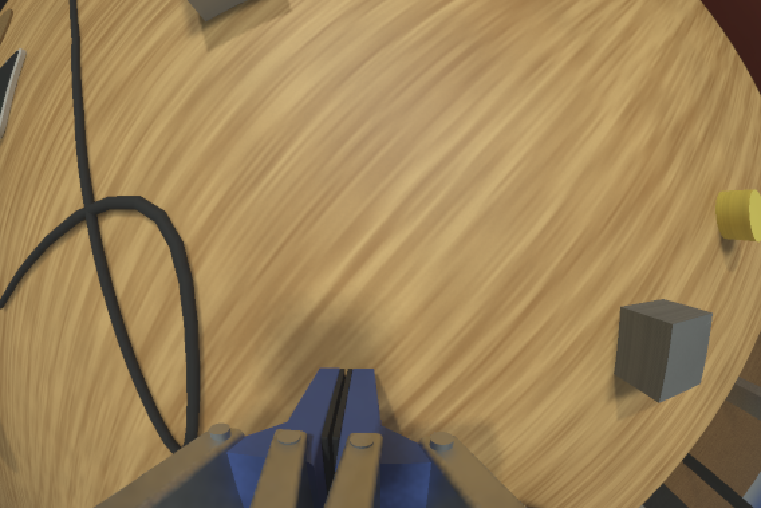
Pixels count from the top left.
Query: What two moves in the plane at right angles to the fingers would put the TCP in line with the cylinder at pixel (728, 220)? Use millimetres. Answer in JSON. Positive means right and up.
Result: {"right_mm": 183, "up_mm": 74}
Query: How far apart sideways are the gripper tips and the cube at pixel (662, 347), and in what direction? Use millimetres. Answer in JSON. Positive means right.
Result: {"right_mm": 107}
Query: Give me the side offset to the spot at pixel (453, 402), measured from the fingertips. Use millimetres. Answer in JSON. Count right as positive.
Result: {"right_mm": 37}
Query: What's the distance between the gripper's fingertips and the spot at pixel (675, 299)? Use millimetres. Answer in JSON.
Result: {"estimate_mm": 149}
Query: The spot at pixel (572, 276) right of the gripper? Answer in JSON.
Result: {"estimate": true}
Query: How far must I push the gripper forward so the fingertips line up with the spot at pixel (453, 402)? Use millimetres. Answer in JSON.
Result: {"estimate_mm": 5}
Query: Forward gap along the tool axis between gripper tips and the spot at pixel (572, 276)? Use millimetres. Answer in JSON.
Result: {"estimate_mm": 5}
